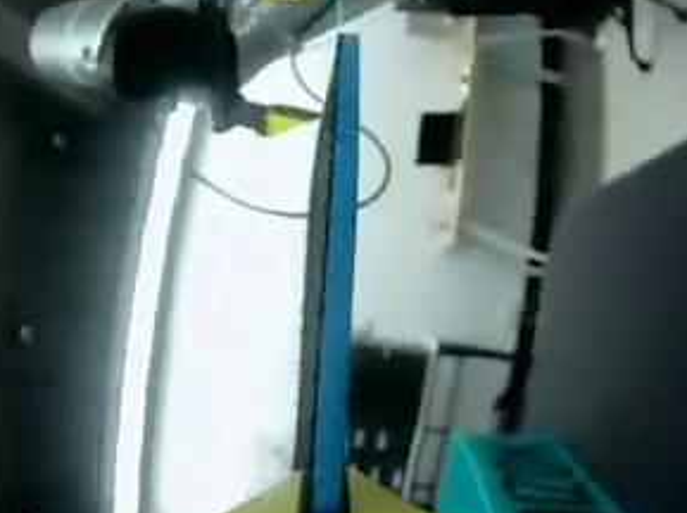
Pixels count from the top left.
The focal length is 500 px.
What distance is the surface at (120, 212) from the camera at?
The camera is 301 cm from the surface at (120, 212).
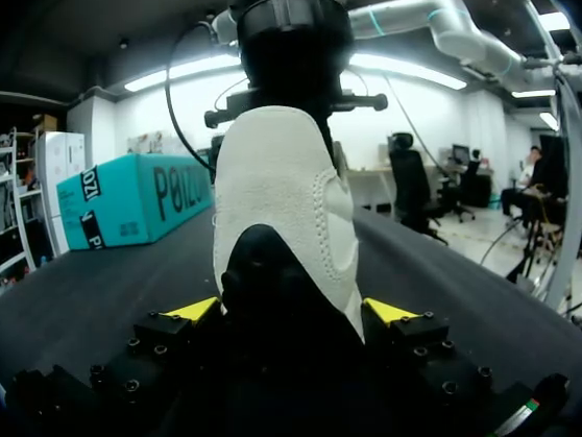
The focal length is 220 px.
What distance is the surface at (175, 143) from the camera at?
The camera is 261 cm from the surface at (175, 143).
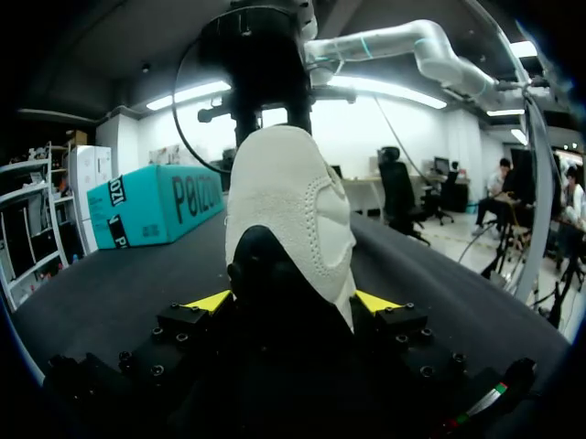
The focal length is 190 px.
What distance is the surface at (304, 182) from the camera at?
The camera is 8 cm from the surface at (304, 182).
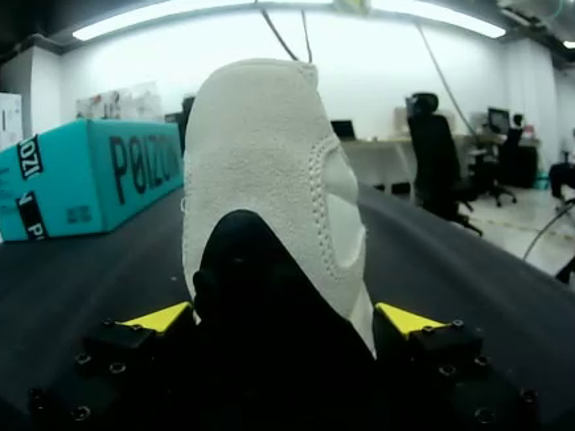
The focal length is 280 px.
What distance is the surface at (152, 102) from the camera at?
The camera is 259 cm from the surface at (152, 102).
